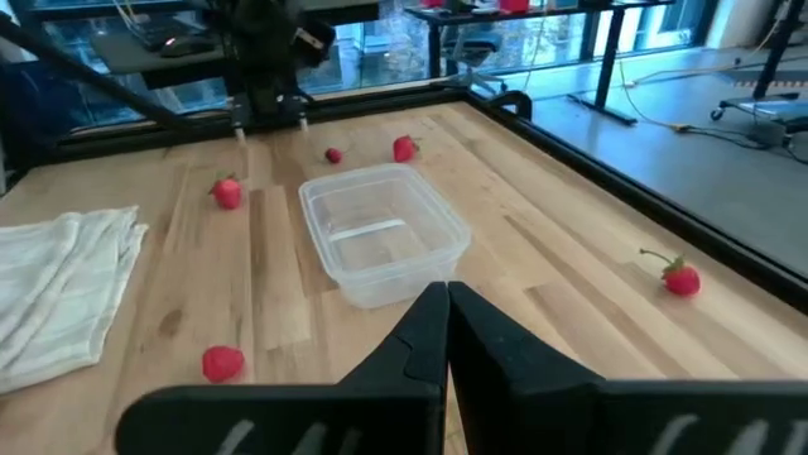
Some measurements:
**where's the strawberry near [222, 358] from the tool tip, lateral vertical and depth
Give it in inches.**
Go 6 in to the left, 5 in down and 5 in forward.

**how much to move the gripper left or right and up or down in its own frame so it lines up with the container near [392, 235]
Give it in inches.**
The sideways and vertical offset from the gripper's axis to the container near [392, 235] is 1 in to the left and 4 in down.

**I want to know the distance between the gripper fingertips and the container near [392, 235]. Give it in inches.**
About 13 in from the container near [392, 235].

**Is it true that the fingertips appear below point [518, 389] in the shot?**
No.

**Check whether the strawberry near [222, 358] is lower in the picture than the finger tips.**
Yes.

